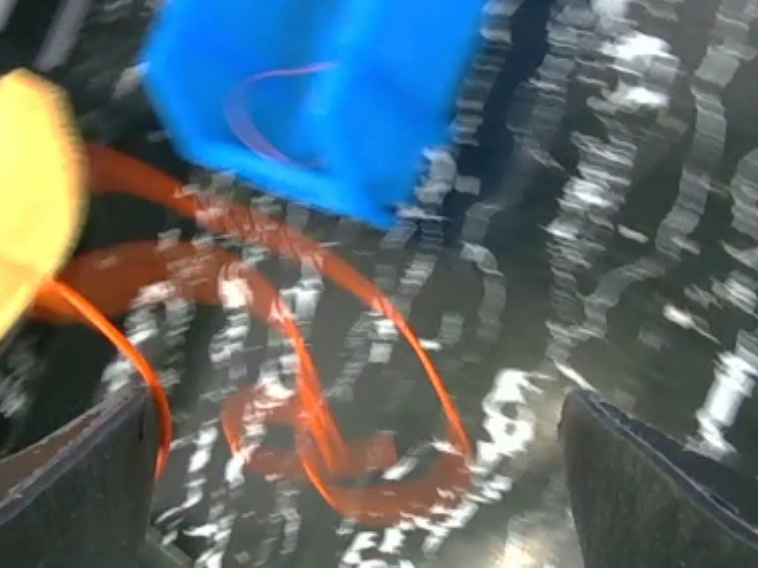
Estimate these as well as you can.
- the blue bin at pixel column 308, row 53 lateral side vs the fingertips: left
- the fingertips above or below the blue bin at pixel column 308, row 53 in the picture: below
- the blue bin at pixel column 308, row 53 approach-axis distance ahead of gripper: 39.8 centimetres
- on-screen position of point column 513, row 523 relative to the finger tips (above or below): below
